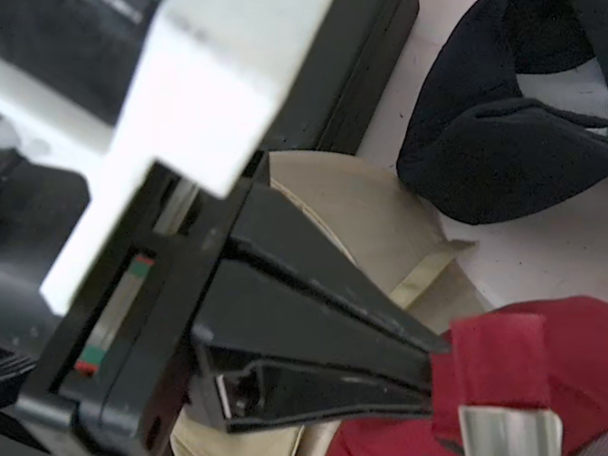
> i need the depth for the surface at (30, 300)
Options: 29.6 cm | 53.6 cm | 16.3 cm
16.3 cm
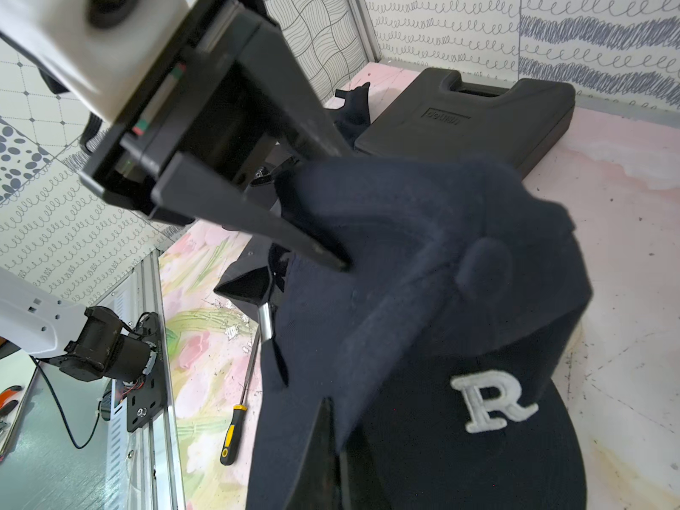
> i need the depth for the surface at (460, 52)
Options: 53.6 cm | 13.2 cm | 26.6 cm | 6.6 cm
53.6 cm
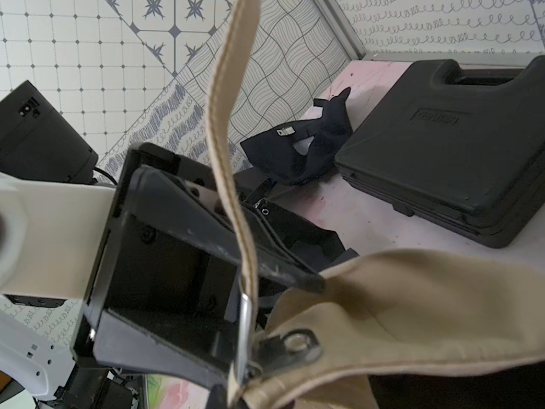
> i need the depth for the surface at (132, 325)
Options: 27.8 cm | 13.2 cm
13.2 cm
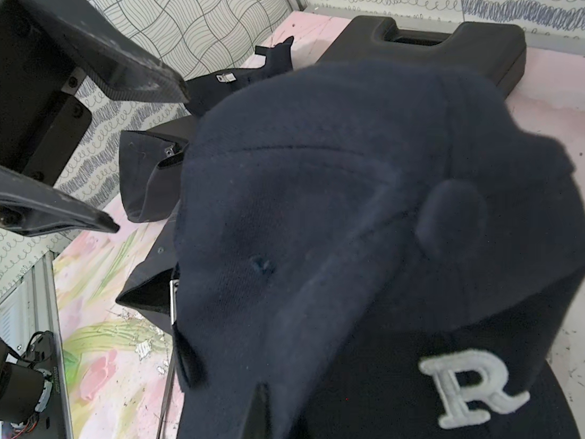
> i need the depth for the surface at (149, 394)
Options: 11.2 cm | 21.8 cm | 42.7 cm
42.7 cm
